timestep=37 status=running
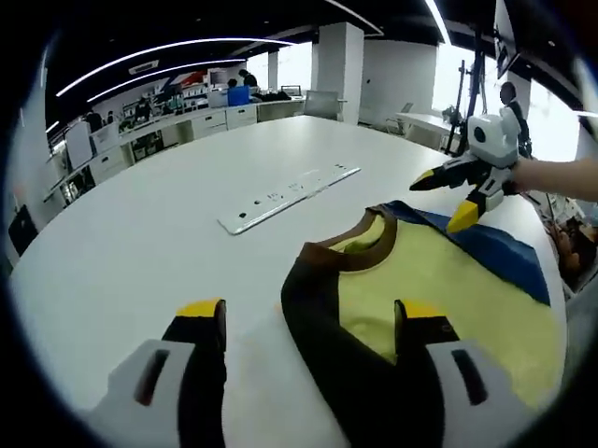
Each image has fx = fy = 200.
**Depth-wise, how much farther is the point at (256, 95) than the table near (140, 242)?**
77.1 inches

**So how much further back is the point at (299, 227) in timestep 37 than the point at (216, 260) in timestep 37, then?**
2.0 inches

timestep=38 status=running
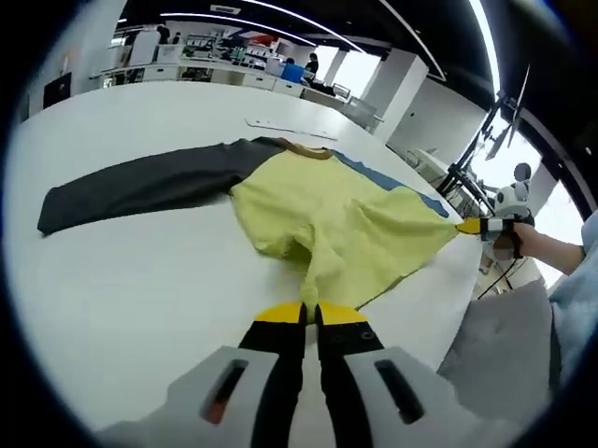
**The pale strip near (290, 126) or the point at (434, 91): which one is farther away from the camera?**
The point at (434, 91)

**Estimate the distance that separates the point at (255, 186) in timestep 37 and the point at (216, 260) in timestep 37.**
6.7 inches

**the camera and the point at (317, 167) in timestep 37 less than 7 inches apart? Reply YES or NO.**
NO

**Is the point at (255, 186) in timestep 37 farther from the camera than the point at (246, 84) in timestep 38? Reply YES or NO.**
NO

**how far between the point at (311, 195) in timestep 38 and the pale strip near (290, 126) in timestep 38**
12.5 inches

